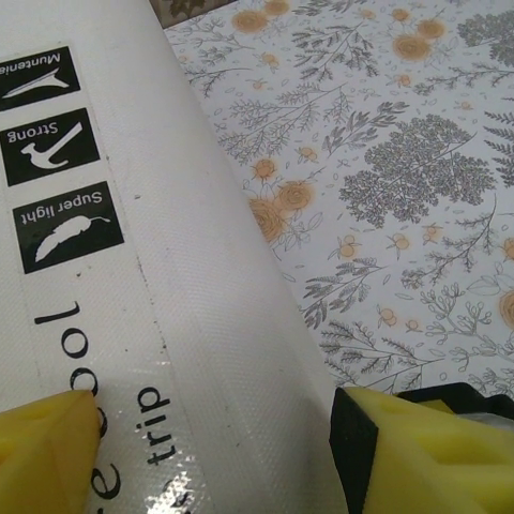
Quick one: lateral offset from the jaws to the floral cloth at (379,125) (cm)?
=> 16.4 cm right.
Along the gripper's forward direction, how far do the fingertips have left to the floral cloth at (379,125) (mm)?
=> Around 352 mm to go.
